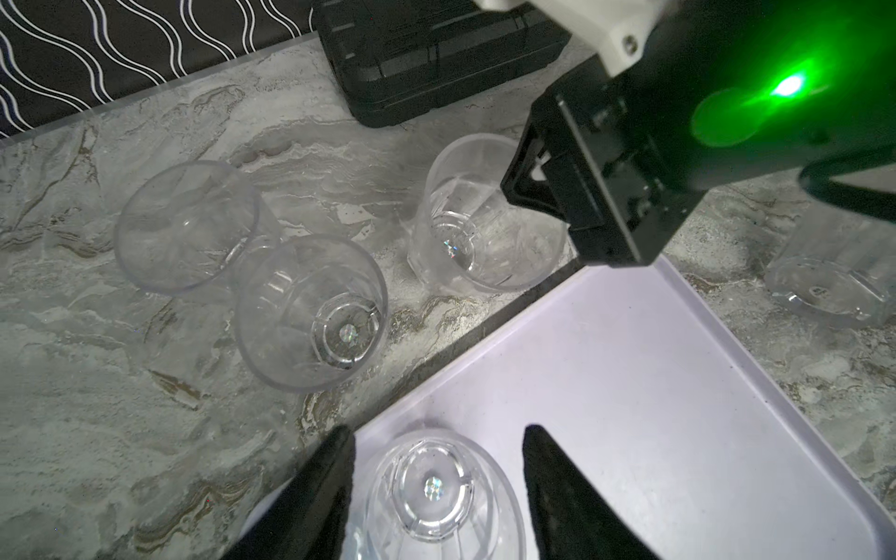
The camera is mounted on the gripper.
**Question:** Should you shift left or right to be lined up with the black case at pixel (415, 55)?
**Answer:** Left.

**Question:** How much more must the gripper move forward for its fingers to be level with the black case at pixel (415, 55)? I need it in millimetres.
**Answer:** 253 millimetres.

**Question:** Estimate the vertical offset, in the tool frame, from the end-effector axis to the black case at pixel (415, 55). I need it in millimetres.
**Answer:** Up by 116 millimetres.

